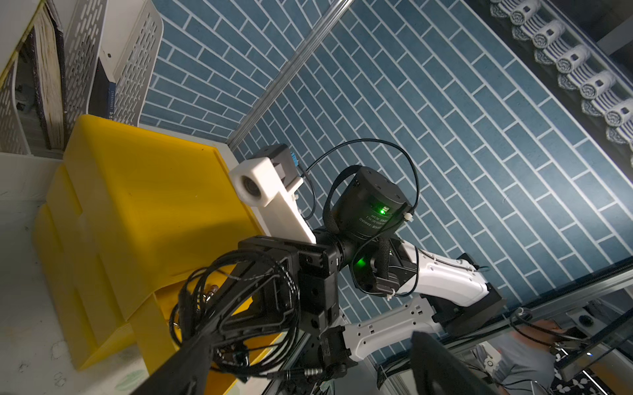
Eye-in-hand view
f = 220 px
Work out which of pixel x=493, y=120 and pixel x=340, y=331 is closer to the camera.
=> pixel x=340, y=331
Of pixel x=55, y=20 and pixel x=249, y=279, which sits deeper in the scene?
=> pixel x=55, y=20
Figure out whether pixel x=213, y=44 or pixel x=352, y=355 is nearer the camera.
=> pixel x=352, y=355
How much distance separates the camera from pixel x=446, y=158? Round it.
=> 66 centimeters
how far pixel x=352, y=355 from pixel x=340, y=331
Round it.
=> 5 centimeters
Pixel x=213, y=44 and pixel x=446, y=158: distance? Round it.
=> 73 centimeters
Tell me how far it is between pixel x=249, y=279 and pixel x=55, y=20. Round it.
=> 44 centimeters
